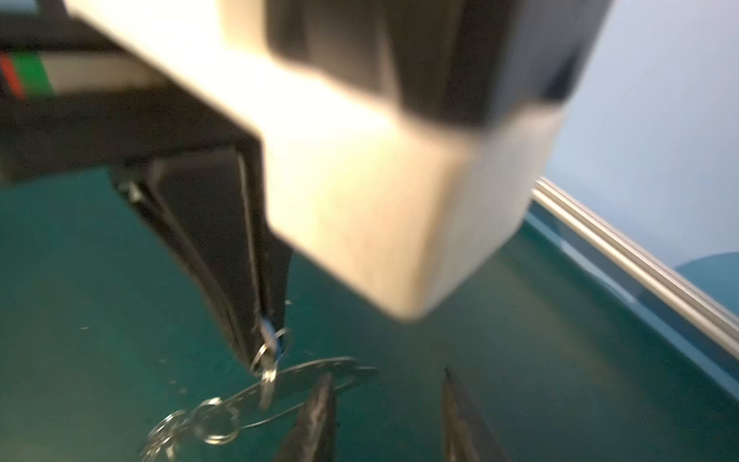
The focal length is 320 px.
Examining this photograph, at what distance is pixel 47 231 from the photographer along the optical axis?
350 millimetres

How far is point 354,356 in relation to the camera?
0.333 m

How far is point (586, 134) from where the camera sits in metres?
0.498

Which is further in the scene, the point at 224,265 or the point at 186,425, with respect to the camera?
the point at 186,425

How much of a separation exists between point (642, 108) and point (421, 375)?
0.463 m

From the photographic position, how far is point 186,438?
260mm

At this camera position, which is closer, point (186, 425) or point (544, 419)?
point (186, 425)

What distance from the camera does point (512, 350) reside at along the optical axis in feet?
1.247

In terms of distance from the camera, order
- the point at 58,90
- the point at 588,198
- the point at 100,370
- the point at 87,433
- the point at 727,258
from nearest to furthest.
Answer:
the point at 58,90 → the point at 87,433 → the point at 100,370 → the point at 727,258 → the point at 588,198

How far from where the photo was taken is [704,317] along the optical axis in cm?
41.2

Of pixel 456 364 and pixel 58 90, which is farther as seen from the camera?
pixel 456 364

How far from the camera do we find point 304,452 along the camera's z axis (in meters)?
0.075

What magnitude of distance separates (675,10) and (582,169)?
8.77 inches

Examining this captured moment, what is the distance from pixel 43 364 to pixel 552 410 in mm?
463

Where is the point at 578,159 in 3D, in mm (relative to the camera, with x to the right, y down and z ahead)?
(355, -114, 518)

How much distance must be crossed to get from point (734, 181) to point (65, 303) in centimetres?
75.3

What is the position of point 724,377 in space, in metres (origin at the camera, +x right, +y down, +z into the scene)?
(0.472, 0.182, 0.419)

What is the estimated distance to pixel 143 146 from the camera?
0.219 ft

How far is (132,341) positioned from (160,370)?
3.9 centimetres

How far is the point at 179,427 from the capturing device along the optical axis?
26.4 centimetres

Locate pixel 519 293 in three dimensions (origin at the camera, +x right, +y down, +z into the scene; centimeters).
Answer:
(21.3, 8.1, 44.8)

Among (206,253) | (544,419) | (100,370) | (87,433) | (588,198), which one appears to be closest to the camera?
(206,253)

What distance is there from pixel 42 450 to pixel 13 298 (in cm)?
13.9
